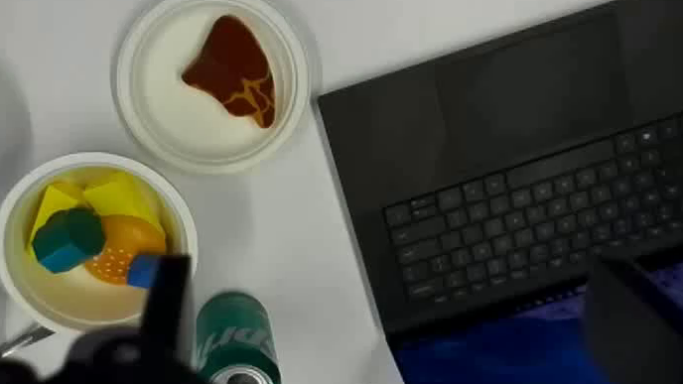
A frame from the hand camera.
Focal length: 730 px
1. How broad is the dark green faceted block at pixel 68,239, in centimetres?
Approximately 5.6 centimetres
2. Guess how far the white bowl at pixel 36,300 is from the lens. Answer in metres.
Approximately 0.585 metres
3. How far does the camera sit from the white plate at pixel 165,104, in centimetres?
Approximately 59.3 centimetres
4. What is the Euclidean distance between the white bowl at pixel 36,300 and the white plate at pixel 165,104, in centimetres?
Approximately 18.9 centimetres
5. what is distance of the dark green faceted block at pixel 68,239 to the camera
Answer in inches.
Approximately 21.5 inches
